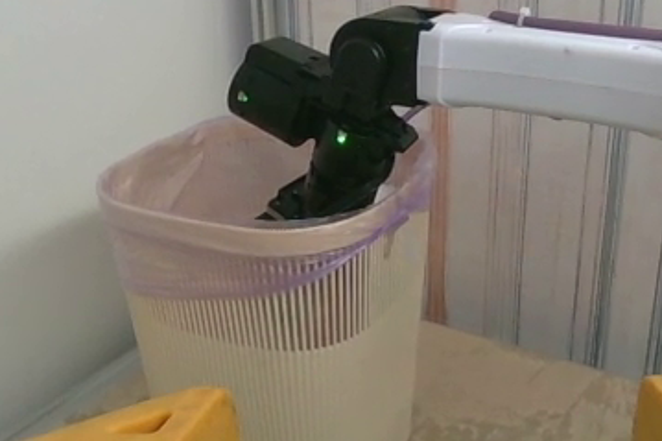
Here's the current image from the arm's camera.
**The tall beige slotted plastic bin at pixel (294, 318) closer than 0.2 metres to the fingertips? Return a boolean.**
False

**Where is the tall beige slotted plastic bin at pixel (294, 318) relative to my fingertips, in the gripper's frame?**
Left: 0.096 metres; down: 0.261 metres; forward: 0.337 metres

